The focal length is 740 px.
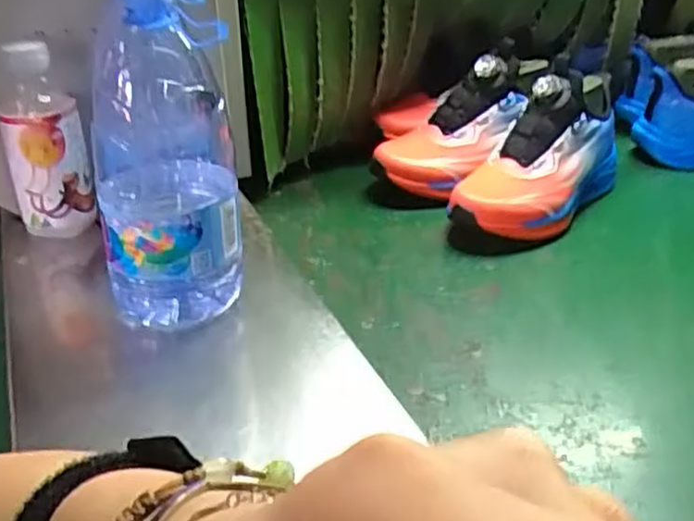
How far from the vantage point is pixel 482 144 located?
2.647 ft

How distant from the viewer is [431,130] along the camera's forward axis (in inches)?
31.96

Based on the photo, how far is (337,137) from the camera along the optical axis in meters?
0.921

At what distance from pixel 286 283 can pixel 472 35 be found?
0.487 metres

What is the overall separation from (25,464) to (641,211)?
0.667 meters

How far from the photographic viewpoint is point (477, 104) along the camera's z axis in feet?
2.696

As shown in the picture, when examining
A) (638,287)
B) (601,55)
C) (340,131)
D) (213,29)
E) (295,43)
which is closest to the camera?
(213,29)

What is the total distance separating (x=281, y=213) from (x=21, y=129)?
10.75 inches

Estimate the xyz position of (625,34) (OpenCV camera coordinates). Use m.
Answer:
(0.361, -0.292, 0.939)

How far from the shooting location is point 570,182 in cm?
75.0

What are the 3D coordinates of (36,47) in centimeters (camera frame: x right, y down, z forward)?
(-26.2, -18.0, 61.7)

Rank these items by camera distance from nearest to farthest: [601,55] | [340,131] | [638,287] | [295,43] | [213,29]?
[213,29]
[638,287]
[295,43]
[340,131]
[601,55]

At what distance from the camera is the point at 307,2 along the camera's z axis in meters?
0.705

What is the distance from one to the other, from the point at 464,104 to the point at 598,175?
6.52 inches

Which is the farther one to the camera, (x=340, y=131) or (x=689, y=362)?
(x=340, y=131)

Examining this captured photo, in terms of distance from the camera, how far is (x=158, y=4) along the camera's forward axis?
1.569 feet

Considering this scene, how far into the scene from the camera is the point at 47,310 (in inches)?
25.90

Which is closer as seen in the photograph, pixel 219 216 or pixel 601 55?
pixel 219 216

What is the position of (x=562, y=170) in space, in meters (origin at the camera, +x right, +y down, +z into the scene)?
(0.219, -0.091, 0.745)

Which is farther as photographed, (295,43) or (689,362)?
(295,43)

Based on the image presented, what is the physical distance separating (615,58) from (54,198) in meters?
0.712

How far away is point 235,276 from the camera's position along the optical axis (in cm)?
60.2

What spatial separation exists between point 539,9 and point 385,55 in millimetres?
232
